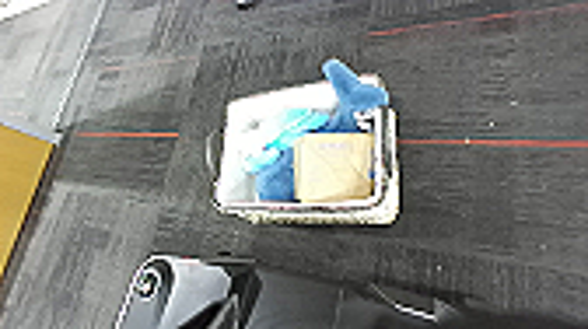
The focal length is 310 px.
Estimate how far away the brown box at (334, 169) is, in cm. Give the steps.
Physical span ≈ 13.5 cm
Edge pixels: (334, 134), (334, 201)
Span in pixels = 201 - 134 = 67 px
Distance = focal length · physical span / span in pixels = 310 · 13.5 / 67 = 62.5 cm
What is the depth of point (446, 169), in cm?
68.6
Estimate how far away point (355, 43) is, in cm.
89.3
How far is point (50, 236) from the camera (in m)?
1.221
